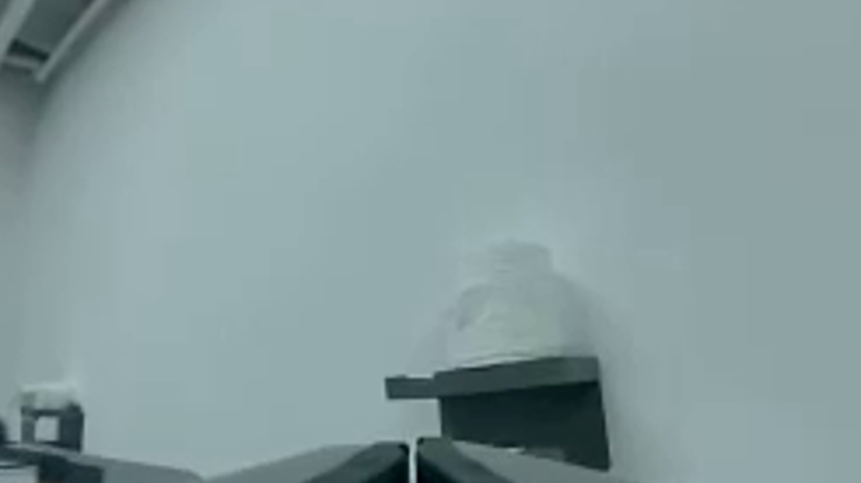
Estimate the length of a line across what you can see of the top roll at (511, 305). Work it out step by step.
Actual span: about 9.3 cm
Endpoints: (504, 242), (517, 357)
Span in pixels = sqrt((517 - 504)^2 + (357 - 242)^2) = 116 px
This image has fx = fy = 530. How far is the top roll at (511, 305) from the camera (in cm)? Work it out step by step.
Distance = focal length * actual span / span in pixels = 530 * 9.3 / 116 = 42.5 cm
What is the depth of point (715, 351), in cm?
38.2
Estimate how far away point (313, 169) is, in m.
0.765
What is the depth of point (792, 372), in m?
0.340
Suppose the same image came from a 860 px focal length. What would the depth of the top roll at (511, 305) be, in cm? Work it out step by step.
Distance = focal length * actual span / span in pixels = 860 * 9.3 / 116 = 68.9 cm
